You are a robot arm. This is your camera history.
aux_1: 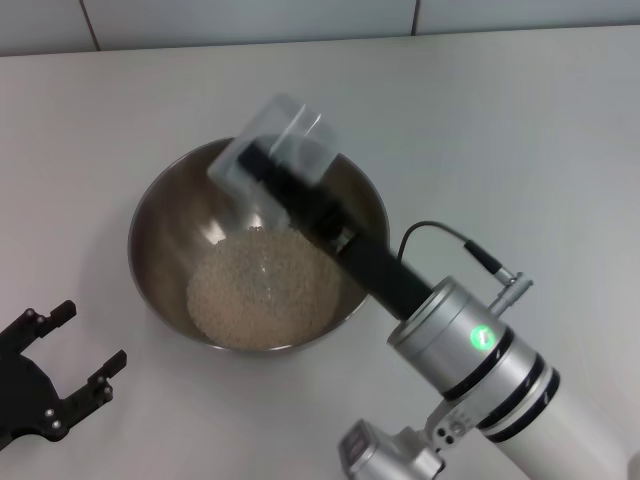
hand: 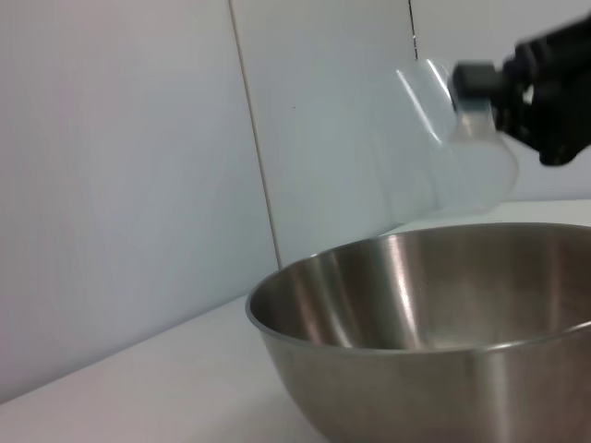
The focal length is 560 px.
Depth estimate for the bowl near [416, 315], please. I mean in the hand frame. Roughly 39.5 cm.
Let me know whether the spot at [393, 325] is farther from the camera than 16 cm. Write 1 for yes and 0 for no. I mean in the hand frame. 1
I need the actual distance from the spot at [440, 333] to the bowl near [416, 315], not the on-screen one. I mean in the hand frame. It's about 2.0 cm.
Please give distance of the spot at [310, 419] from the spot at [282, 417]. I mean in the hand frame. Just about 10.6 cm.
